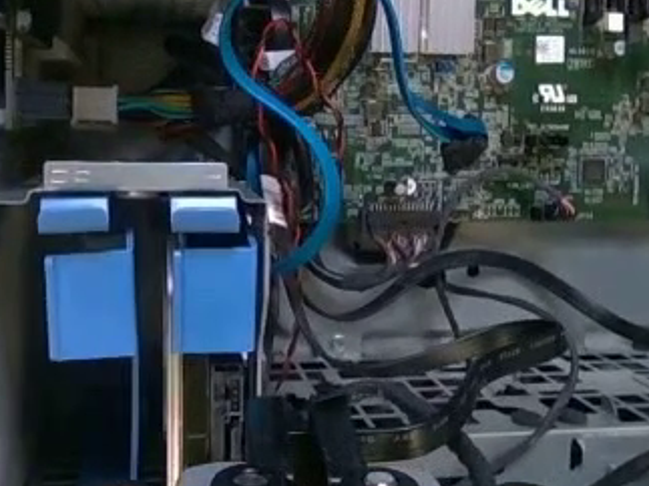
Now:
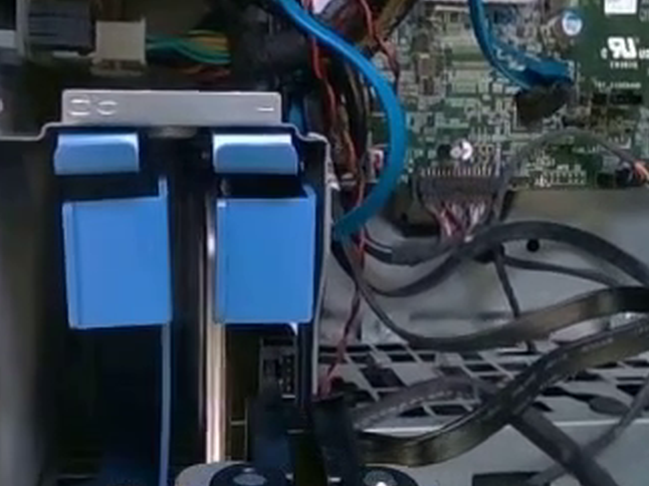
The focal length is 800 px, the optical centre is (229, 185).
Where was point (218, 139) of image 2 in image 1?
[174, 202]
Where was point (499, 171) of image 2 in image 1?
[441, 205]
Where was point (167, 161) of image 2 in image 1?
[134, 215]
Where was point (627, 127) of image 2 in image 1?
[557, 164]
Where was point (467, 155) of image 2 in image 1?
[411, 191]
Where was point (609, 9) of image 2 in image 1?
[540, 58]
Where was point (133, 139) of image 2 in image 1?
[104, 203]
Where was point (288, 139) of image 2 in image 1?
[233, 202]
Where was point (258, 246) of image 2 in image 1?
[209, 289]
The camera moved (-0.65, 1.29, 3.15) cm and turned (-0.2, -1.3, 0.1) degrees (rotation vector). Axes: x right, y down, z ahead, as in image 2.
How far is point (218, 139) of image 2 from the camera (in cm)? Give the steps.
Match in image 1: (174, 202)
Lens distortion: small
Without the rotation = (174, 202) rotated by (0.2, 1.3, -0.1) degrees = (192, 199)
Shift in y = 199 − 139 = 60 px
Pixels from centre = 199 − 185 = 14 px
Depth = (focal length × move down − pixels from centre × move ahead) ÷ shift = (800 × 1.29 − 14 × 3.15) ÷ 60 = (1032 − 44.1) ÷ 60 = 987.9 ÷ 60 = 16.5 cm
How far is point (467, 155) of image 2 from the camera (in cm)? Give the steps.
Match in image 1: (411, 191)
Lens distortion: small
Without the rotation = (411, 191) rotated by (0.2, 1.3, -0.1) degrees = (430, 188)
Shift in x = 430 − 467 = -37 px
Pixels from centre = 430 − 229 = 201 px
Depth = (focal length × move right − pixels from centre × move ahead) ÷ shift = (800 × (-0.65) − 201 × 3.15) ÷ (-37) = (-520 − 633.15) ÷ (-37) = -1153.15 ÷ (-37) = 31.2 cm
